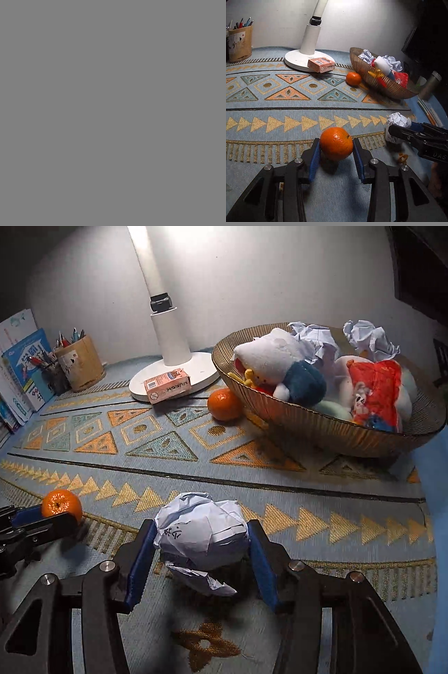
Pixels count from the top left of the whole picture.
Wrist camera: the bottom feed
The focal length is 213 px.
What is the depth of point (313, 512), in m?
0.143
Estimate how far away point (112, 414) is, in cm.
30.2
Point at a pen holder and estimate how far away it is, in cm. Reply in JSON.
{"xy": [79, 362], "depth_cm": 37.3}
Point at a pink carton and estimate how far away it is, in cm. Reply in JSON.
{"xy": [167, 390], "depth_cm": 24.7}
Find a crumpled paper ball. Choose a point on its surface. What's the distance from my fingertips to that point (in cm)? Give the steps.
Where the fingertips would meet: pixel (201, 528), depth: about 12.9 cm
Crumpled paper ball: pixel (201, 531), depth: about 9.8 cm
Forward = object depth - fingertip depth = 9.8 - 12.9 = -3.1 cm
Right of the fingertips: about 0.0 cm
Down from the fingertips: about -0.7 cm
Total distance = sqrt(forward^2 + right^2 + down^2) = sqrt((-3.1)^2 + 0.0^2 + (-0.7)^2) = 3.2 cm
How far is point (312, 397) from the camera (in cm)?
14.0
